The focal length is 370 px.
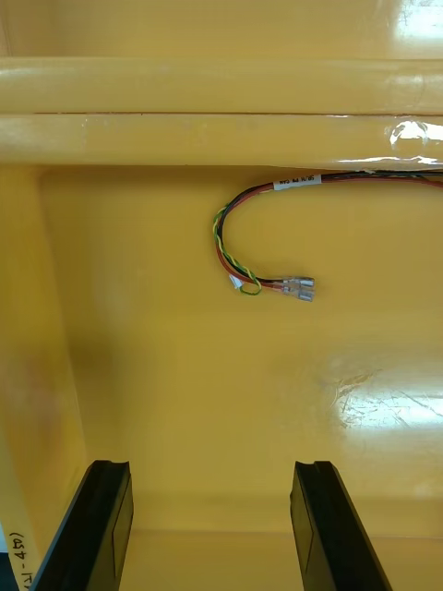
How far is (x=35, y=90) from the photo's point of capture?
111 millimetres

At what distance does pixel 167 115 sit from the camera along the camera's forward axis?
0.113 meters

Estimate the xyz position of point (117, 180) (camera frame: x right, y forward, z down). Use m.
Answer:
(-0.049, 0.184, -0.058)

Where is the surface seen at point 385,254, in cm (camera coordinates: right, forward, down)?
(9.3, 19.6, -2.2)

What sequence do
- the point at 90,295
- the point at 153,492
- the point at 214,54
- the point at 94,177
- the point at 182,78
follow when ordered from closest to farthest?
the point at 182,78 < the point at 214,54 < the point at 94,177 < the point at 90,295 < the point at 153,492

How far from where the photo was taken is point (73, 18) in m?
0.158

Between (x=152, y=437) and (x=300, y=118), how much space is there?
8.41 inches

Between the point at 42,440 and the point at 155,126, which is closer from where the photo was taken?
the point at 155,126

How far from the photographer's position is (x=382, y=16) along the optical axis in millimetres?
156

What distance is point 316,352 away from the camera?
0.720ft

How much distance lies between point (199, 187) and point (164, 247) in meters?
0.037

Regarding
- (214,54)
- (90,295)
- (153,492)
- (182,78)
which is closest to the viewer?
(182,78)

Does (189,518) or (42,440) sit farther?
(189,518)

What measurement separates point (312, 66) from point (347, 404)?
196 mm

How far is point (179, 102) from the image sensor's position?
0.111 m

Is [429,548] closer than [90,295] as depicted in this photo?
No

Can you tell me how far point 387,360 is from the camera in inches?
8.69

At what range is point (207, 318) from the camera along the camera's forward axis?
8.35 inches

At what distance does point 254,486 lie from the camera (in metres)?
0.262

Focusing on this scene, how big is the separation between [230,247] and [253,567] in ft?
0.775

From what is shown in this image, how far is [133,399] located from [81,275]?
8.7 cm

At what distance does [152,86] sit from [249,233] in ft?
0.315

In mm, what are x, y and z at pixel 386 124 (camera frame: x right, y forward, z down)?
(54, 113, -53)
